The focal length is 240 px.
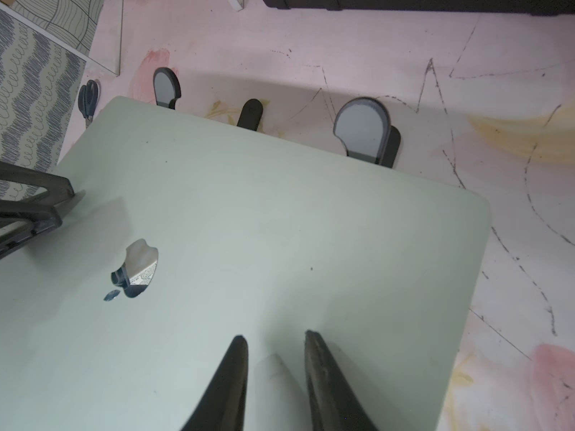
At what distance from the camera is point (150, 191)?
0.535 ft

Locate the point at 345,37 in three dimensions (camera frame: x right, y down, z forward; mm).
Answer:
(65, -187, 273)

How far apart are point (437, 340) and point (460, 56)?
0.247m

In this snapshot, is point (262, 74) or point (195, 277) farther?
point (262, 74)

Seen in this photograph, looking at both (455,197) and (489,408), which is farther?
(489,408)

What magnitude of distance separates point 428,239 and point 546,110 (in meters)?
0.195

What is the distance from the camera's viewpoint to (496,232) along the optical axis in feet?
0.684

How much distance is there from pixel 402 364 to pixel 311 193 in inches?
3.09

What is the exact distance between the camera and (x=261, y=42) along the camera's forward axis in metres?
0.318

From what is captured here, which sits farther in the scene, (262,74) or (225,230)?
(262,74)

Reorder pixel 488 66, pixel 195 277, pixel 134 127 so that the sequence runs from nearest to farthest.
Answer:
pixel 195 277, pixel 134 127, pixel 488 66

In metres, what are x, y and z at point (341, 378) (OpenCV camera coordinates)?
(0.015, 0.044, 0.072)

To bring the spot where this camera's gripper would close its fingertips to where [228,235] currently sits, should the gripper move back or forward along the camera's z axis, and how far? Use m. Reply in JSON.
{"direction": "forward", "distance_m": 0.037}

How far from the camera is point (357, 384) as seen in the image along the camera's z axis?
95mm

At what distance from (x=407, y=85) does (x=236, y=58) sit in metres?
0.227

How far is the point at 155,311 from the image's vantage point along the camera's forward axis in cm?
12.7

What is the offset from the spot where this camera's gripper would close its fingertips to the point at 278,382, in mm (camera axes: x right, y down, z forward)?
(1, 16, 5)

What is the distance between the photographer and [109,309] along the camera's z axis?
13.6cm

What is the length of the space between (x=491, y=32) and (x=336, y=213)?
23.9 centimetres

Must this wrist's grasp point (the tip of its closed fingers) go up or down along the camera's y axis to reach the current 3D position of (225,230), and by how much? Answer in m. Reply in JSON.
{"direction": "up", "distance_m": 0.041}

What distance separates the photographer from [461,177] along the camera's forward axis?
220mm

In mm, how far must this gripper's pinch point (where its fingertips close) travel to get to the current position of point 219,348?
33

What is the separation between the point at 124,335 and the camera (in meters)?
0.128

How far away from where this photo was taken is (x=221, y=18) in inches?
13.79

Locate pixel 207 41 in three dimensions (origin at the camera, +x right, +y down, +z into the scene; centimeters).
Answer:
(-12.3, -25.0, 35.8)

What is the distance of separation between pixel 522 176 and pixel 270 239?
0.715 ft

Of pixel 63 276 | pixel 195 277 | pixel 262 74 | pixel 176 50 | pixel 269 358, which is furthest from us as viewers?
pixel 176 50
